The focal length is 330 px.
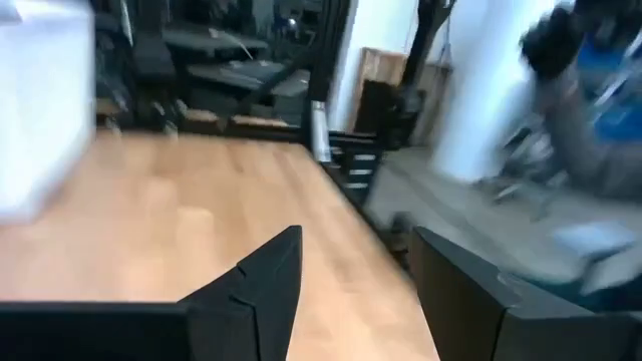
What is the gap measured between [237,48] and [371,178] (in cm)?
81.9

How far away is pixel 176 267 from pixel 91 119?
0.460 m

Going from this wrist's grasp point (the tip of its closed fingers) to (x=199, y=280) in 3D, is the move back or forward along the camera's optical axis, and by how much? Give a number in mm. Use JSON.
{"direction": "forward", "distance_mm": 250}

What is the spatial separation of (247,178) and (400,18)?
4055mm

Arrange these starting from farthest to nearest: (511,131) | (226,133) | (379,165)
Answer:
(511,131) > (379,165) > (226,133)

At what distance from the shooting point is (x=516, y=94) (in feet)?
11.034

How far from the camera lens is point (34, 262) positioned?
0.328m

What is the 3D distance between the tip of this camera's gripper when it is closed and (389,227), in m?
0.410

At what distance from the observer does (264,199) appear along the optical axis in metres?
0.566

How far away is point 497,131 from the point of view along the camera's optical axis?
11.589 feet

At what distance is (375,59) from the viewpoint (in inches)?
163.46

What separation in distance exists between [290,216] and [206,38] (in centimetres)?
99.4

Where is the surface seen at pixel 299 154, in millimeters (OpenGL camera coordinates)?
(-62, 73, -817)

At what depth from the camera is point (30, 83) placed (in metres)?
0.351

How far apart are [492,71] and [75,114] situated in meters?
3.646

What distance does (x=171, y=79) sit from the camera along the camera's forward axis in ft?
2.164

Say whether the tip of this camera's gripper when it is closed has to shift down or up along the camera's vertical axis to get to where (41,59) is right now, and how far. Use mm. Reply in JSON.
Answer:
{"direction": "up", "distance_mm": 163}

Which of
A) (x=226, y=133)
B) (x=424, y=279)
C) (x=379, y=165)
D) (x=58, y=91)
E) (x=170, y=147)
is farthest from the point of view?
(x=379, y=165)

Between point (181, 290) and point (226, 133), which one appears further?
point (226, 133)

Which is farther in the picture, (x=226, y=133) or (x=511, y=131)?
(x=511, y=131)

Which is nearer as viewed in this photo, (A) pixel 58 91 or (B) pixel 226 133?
(A) pixel 58 91

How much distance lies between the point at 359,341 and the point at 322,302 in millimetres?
61

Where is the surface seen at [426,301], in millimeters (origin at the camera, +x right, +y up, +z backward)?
(29, -34, -92)

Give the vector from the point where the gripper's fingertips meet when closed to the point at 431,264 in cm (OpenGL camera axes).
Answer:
(1.9, -0.3, 2.1)

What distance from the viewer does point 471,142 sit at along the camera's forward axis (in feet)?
11.862

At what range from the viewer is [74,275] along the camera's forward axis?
32.6 centimetres

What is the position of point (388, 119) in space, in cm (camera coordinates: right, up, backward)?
(19.3, 19.1, -96.9)
